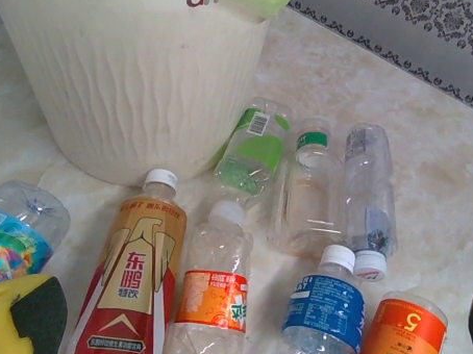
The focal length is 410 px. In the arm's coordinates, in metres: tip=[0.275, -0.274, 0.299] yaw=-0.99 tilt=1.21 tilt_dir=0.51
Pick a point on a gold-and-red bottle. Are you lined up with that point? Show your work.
Gold-and-red bottle: pixel (115, 351)
Where the gripper would land if lowered vertically: below the picture
Gap right in the picture ≈ -0.062 m
Gap up in the picture ≈ 0.046 m
Picture right, in the arm's axes = (cos(yaw), sin(yaw)) = (cos(-0.99), sin(-0.99)) = (0.549, -0.836)
Picture up, in the arm's axes = (-sin(yaw), cos(yaw)) = (0.836, 0.549)
Move = gap right * picture right + gap up * picture up = -0.062 * (0.549, -0.836) + 0.046 * (0.836, 0.549) = (0.004, 0.077) m
Goal = tip + move = (0.275, -0.274) + (0.004, 0.077) = (0.279, -0.197) m
Distance to move = sqrt(0.004^2 + 0.077^2) = 0.077 m
Lined up (within 0.02 m)? 0.077 >= 0.02, so no
